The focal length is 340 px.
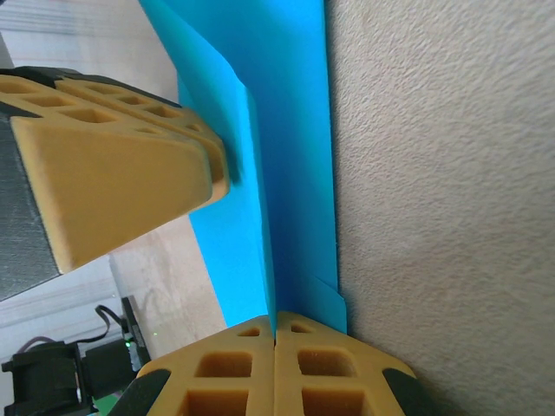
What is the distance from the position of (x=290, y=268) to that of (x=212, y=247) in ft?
0.197

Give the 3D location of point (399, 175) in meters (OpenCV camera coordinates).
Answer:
(0.022, -0.005, 0.060)

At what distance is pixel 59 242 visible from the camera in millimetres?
74

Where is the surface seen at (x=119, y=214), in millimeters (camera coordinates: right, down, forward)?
(-36, 2, 78)

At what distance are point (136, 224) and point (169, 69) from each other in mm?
102

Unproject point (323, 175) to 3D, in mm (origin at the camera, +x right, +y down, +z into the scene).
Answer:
(11, -7, 74)

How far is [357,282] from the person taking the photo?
0.242 feet

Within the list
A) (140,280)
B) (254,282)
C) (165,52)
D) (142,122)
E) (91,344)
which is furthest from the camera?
(91,344)

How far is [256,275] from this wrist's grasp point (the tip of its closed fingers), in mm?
24

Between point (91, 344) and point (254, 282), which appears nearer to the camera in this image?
point (254, 282)

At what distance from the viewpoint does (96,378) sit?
1.357 ft

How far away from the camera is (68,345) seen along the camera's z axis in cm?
42.7

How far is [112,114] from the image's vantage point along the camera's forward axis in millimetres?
87

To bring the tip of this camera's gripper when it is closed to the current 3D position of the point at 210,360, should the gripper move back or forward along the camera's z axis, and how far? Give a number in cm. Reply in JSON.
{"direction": "back", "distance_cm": 2.2}

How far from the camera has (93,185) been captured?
7.4 centimetres

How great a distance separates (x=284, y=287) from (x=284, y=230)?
0.017 m

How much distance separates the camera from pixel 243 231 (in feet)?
0.375

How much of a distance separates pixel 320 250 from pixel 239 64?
0.054 meters

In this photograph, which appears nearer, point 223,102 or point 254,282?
point 223,102

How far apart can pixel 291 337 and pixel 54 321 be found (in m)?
0.815

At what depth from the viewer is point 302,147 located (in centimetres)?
7.8

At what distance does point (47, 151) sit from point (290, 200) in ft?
0.177

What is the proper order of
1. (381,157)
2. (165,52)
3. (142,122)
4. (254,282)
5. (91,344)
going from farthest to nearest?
(91,344)
(165,52)
(254,282)
(142,122)
(381,157)

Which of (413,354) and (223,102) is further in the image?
(223,102)

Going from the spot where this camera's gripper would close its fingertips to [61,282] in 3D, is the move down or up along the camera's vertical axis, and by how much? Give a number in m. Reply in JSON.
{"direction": "down", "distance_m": 0.122}

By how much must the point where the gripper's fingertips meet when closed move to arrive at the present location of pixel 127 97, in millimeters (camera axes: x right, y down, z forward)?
(-49, -69, 17)

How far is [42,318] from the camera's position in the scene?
0.695 metres
